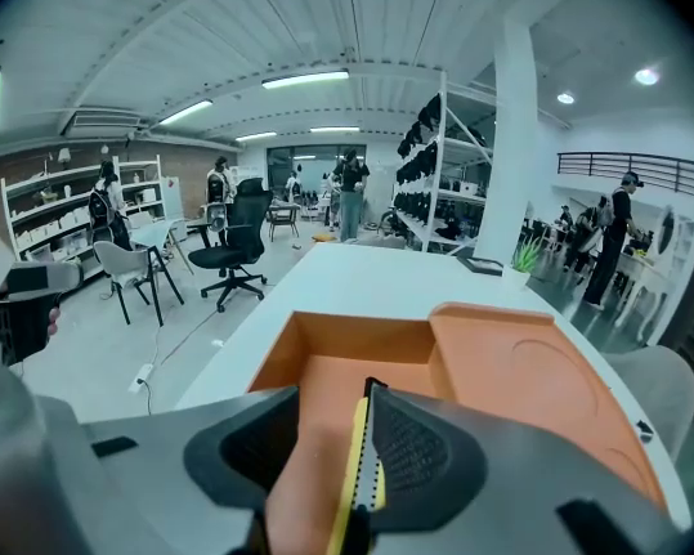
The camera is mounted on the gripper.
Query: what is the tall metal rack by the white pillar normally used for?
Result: it's normally used for storing things on its shelves.
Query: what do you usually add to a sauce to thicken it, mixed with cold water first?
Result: cornstarch
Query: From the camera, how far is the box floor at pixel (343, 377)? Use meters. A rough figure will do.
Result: 0.2
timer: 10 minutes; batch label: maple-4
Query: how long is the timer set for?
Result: 10 minutes
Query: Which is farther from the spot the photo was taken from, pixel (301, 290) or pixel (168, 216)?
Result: pixel (168, 216)
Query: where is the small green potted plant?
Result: it's on the white table, next to the orange lid.
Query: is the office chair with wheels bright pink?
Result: no, the office chair is black.
